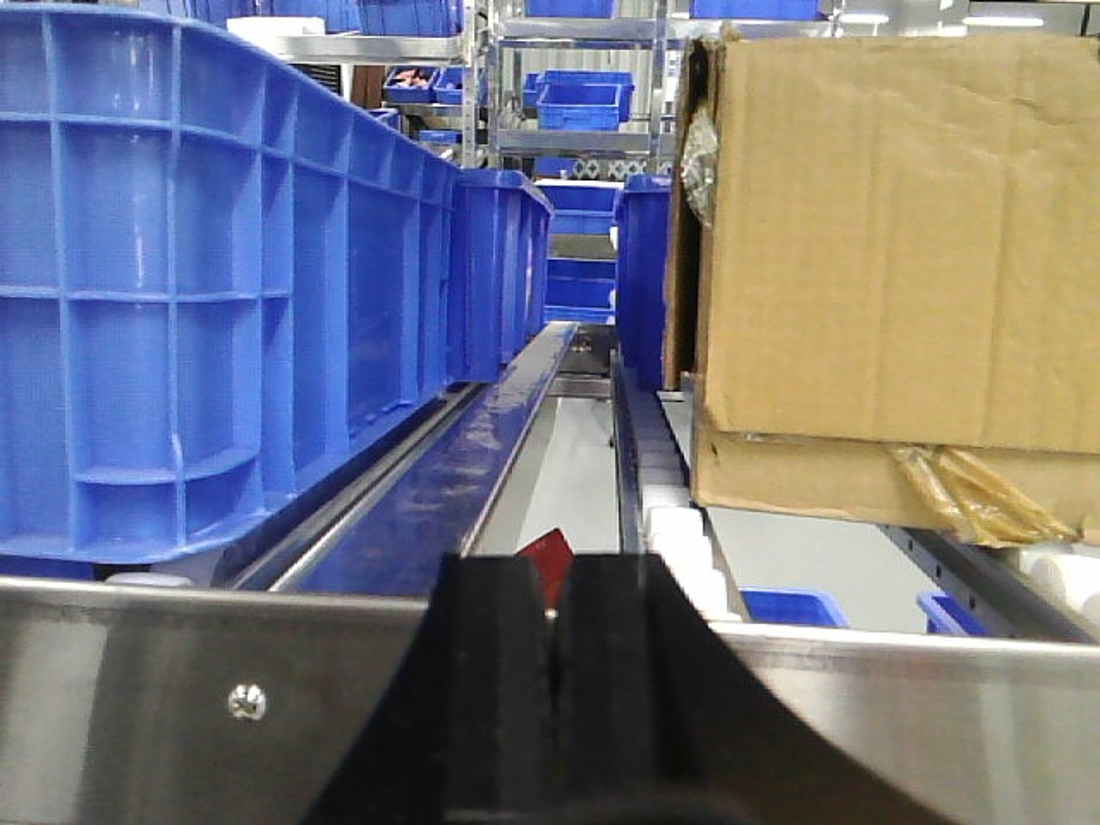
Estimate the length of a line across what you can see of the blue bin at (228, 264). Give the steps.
True span ≈ 15.8 cm
Opposite edges: (228, 35), (228, 543)
Span in the image = 543 − 35 = 508 px
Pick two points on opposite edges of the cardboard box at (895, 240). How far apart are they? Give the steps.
True span ≈ 19.3 cm
Opposite edges: (895, 38), (895, 525)
Span in the image = 525 − 38 = 487 px
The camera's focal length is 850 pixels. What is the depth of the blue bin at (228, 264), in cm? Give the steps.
Distance from the camera = focal length × true span ÷ span in the image = 850 × 15.8 ÷ 508 = 26.4 cm
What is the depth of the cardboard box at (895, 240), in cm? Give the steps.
Distance from the camera = focal length × true span ÷ span in the image = 850 × 19.3 ÷ 487 = 33.7 cm
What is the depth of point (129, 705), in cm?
19.5
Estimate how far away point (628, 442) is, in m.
0.502
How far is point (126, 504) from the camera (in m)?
0.264
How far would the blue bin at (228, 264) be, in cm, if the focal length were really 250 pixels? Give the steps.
Distance from the camera = focal length × true span ÷ span in the image = 250 × 15.8 ÷ 508 = 7.8 cm
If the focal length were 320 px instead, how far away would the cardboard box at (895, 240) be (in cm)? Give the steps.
Distance from the camera = focal length × true span ÷ span in the image = 320 × 19.3 ÷ 487 = 12.7 cm
